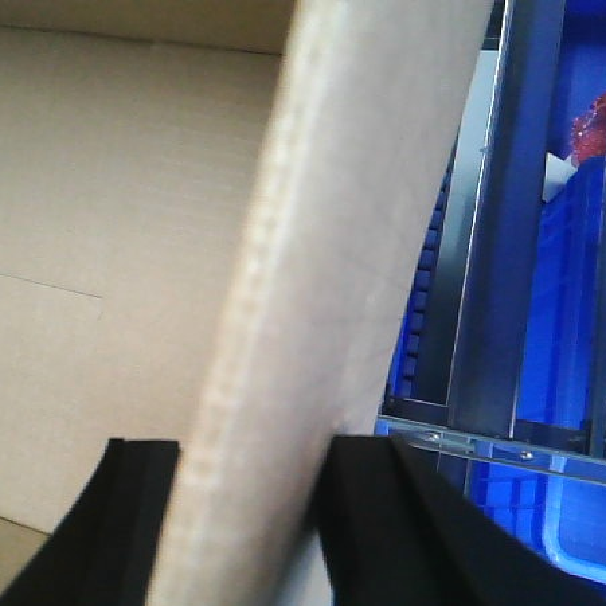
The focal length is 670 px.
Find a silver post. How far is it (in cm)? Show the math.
Location: (503, 242)
Endpoints: (476, 211), (539, 220)
Span in pixels = sqrt((539 - 476)^2 + (220 - 211)^2) = 64 px
Physical span ≈ 4.3 cm
Distance from the camera = focal length * physical span / span in pixels = 670 * 4.3 / 64 = 45.0 cm
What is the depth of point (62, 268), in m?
0.348
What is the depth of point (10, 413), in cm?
35.4
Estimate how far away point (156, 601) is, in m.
0.072
